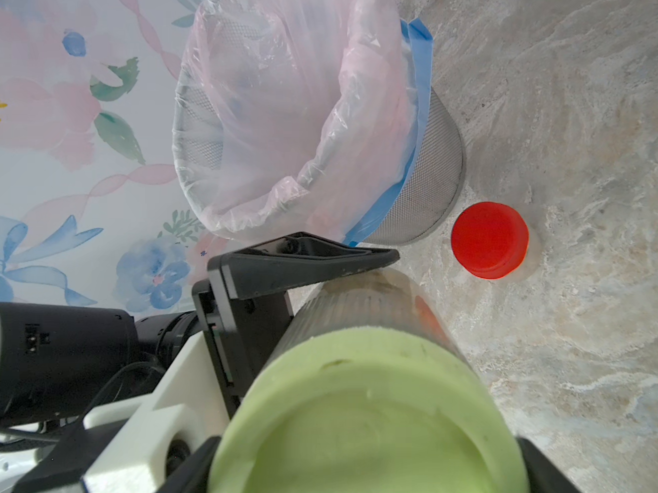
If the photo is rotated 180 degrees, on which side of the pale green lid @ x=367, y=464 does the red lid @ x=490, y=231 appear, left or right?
Left
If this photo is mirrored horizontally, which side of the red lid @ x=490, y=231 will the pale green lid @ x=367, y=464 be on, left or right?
Right
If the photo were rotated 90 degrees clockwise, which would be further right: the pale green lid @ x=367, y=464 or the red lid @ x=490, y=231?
The red lid
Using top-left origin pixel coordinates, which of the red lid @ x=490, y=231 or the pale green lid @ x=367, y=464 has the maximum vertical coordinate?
The pale green lid
